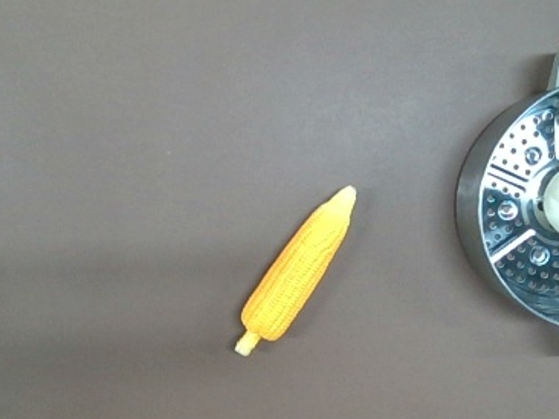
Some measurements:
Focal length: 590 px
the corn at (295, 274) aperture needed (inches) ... 1.9
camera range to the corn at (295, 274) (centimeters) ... 60.7
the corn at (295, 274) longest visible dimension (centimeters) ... 21.4
